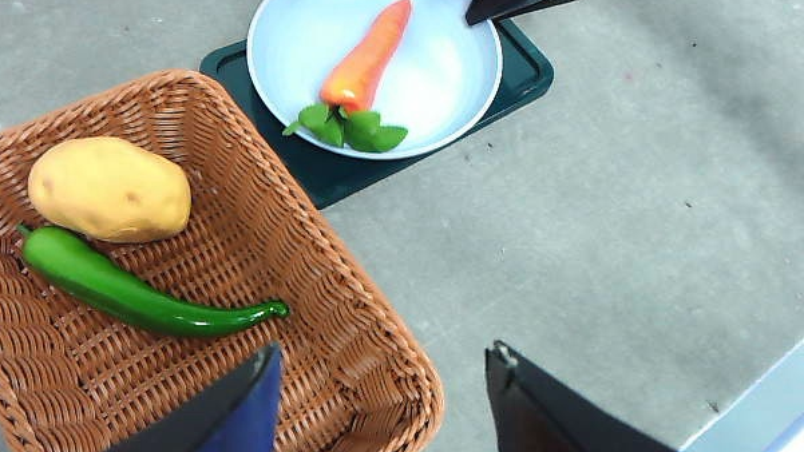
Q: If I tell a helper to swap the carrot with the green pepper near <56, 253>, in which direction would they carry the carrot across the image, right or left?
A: left
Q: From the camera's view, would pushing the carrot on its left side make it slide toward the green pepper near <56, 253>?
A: no
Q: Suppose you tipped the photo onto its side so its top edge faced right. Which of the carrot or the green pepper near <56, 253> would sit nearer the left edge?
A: the green pepper
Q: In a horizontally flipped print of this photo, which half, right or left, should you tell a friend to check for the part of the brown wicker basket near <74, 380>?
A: right
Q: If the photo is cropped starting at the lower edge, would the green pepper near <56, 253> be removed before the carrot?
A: yes
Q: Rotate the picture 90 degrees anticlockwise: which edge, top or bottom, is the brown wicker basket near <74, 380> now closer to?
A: bottom
